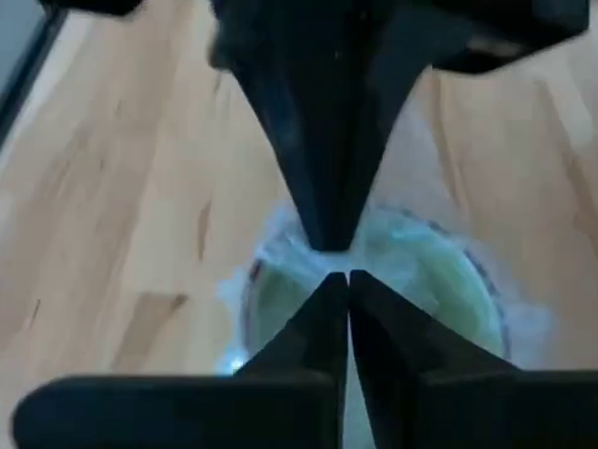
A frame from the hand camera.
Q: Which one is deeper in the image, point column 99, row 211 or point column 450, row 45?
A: Point column 99, row 211.
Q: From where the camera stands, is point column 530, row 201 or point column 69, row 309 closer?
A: Point column 69, row 309.
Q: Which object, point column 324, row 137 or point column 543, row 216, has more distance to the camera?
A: Point column 543, row 216.
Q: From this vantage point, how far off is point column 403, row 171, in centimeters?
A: 29.6 cm.
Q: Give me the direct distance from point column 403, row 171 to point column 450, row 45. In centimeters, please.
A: 17.0 cm.
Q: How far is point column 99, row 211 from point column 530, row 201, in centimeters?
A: 29.7 cm.
